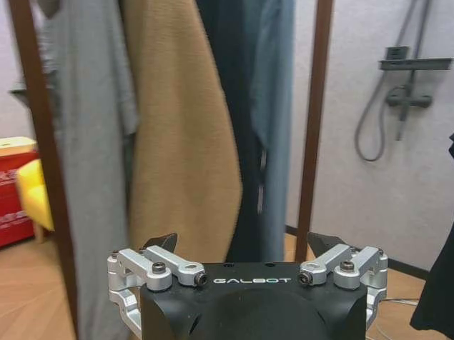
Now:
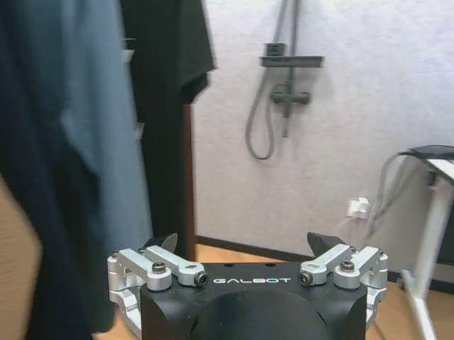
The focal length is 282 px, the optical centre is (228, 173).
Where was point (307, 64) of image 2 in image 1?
[432, 67]
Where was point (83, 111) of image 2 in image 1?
[267, 106]
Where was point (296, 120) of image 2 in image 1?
[412, 123]
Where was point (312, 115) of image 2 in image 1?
[431, 119]
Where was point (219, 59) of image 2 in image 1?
[334, 63]
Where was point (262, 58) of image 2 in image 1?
[380, 62]
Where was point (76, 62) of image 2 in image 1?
[268, 75]
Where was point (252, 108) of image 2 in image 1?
[364, 111]
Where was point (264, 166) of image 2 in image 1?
[372, 168]
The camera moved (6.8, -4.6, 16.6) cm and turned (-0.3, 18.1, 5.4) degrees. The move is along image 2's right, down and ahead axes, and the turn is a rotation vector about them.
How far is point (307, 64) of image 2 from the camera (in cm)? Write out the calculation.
Same point in image 1: (432, 67)
Lens distortion: small
With the camera's turn undone = (432, 67) rotated by (0.3, -18.1, -5.4) degrees = (310, 69)
Parallax in y = 69 - 64 = 5 px, too small to triangulate
Estimated depth ≈ 122.4 cm
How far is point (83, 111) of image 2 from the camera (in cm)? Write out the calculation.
Same point in image 1: (267, 106)
Lens distortion: small
With the camera's turn undone = (267, 106) rotated by (0.3, -18.1, -5.4) degrees = (171, 105)
Parallax in x = 171 - 83 = 88 px
Pixels from centre = 171 - 228 = -57 px
Depth = (focal length × move right - pixels from centre × move ahead) / parallax = (282 × 6.8 - (-57) × 16.6) / 88 = (1917.6 - (-946.2)) / 88 = 2863.8 / 88 = 32.5 cm
